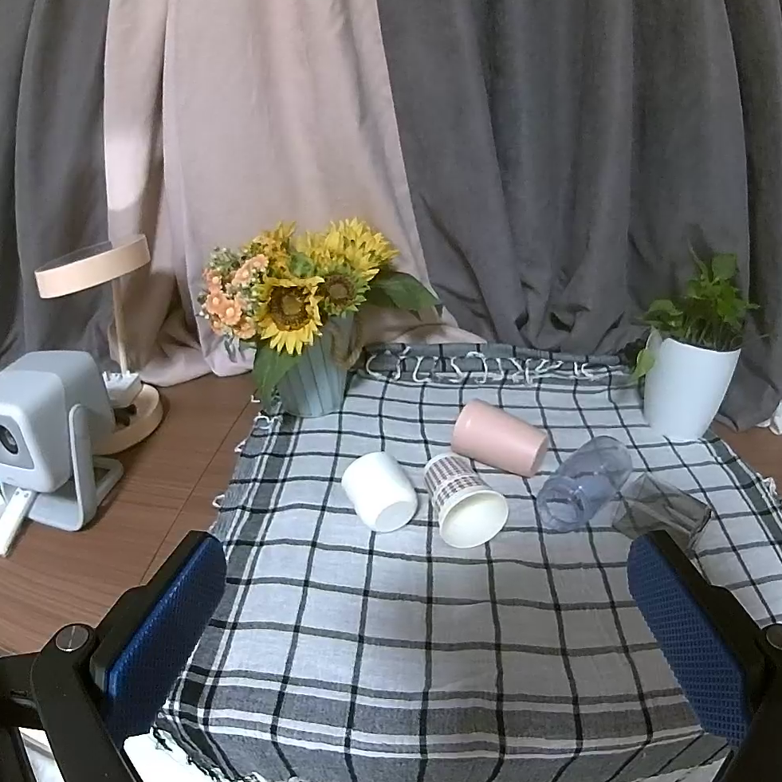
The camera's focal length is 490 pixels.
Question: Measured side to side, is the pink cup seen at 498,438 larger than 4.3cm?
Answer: Yes

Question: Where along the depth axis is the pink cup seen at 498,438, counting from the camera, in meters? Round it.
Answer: Roughly 0.59m

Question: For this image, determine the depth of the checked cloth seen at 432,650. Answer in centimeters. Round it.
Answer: Roughly 39cm

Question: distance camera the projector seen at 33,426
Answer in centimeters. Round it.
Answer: Roughly 40cm

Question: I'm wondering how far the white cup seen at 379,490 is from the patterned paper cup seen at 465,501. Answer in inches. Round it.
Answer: Roughly 3in

